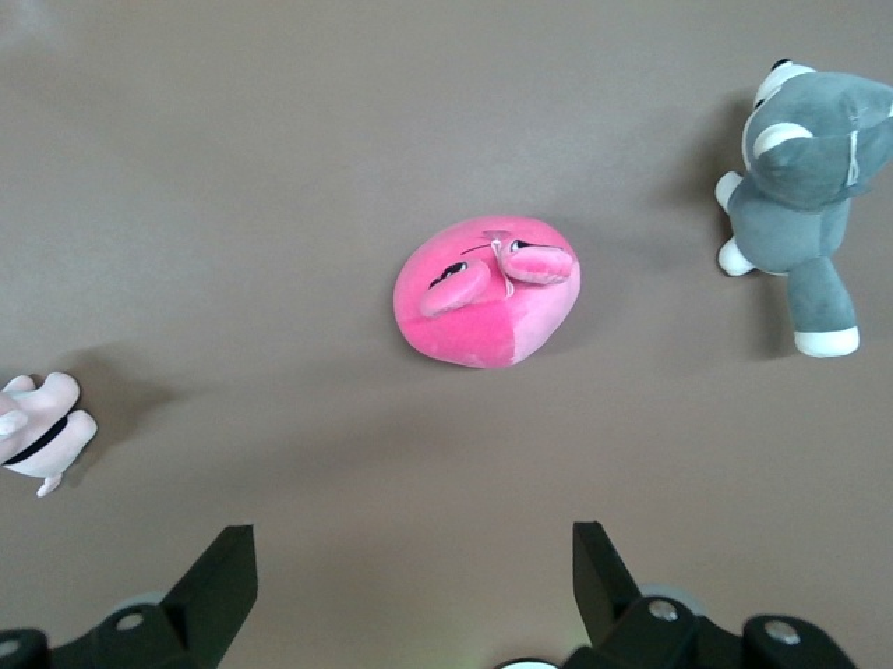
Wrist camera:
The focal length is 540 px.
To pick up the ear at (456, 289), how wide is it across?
2.9cm.
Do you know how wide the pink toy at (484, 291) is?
17.9cm.
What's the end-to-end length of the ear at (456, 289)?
6.4cm.
